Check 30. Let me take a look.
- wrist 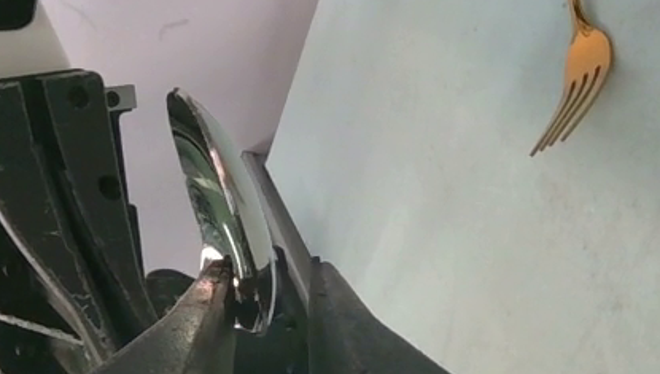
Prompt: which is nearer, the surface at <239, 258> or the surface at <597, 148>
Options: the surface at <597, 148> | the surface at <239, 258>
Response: the surface at <239, 258>

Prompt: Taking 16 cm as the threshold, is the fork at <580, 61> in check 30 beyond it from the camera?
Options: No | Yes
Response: Yes

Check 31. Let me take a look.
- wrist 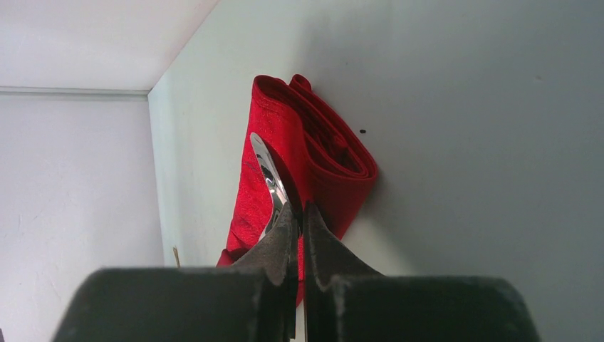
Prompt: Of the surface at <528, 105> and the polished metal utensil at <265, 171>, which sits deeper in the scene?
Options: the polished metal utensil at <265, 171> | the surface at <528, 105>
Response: the polished metal utensil at <265, 171>

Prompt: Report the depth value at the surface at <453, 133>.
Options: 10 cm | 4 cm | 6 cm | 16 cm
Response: 10 cm

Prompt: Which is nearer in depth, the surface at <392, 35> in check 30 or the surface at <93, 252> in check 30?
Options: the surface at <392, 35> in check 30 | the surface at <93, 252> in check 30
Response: the surface at <93, 252> in check 30

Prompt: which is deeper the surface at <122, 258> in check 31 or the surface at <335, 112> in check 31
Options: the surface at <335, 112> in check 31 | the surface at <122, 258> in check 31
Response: the surface at <122, 258> in check 31

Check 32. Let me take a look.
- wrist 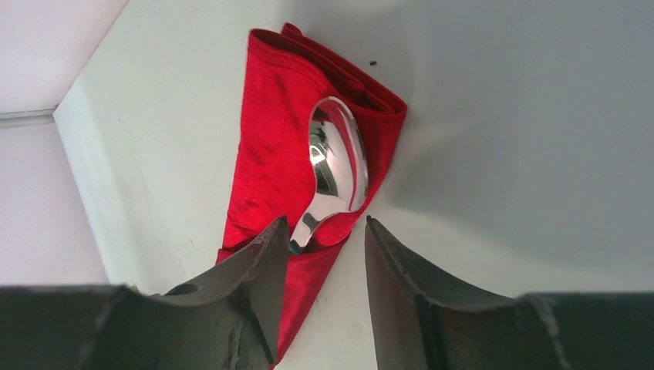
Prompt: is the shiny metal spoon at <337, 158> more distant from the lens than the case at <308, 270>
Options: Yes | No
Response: No

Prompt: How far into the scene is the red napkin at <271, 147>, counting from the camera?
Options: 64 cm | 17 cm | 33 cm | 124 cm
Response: 17 cm

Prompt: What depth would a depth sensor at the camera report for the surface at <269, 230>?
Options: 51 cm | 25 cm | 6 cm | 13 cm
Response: 13 cm

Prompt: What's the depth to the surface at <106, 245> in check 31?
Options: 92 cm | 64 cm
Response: 92 cm

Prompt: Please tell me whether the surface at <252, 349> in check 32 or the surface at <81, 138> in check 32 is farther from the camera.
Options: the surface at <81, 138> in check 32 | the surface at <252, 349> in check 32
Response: the surface at <81, 138> in check 32

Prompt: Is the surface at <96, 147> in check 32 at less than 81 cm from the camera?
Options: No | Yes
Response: Yes

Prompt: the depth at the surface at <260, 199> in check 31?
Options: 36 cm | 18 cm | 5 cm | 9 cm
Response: 18 cm

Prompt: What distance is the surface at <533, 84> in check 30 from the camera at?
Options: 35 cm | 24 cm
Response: 35 cm

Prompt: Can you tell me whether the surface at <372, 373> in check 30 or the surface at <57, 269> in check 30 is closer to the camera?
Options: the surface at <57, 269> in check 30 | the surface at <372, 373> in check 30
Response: the surface at <372, 373> in check 30

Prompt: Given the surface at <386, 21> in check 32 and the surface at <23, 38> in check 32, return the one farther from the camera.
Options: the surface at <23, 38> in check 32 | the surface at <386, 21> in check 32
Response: the surface at <23, 38> in check 32

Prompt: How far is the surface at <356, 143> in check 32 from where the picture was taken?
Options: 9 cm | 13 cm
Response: 13 cm

